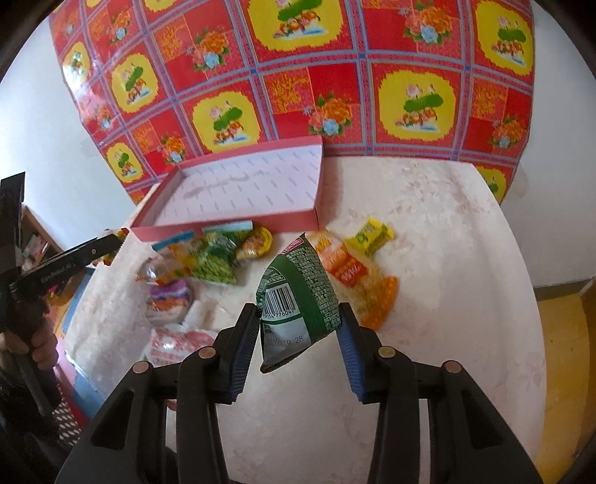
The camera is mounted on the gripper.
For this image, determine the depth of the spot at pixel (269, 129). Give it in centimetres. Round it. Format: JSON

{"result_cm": 32}

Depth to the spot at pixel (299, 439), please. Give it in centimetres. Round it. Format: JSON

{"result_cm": 12}

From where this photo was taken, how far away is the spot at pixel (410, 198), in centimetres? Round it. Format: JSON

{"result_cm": 24}

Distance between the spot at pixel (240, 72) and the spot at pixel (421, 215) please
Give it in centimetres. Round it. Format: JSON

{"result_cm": 30}

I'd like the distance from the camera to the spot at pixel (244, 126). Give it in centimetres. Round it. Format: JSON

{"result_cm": 32}

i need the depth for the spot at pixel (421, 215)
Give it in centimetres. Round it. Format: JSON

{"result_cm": 22}

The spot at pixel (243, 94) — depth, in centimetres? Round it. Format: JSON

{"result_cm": 27}

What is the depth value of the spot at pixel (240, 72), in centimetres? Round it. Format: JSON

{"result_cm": 24}

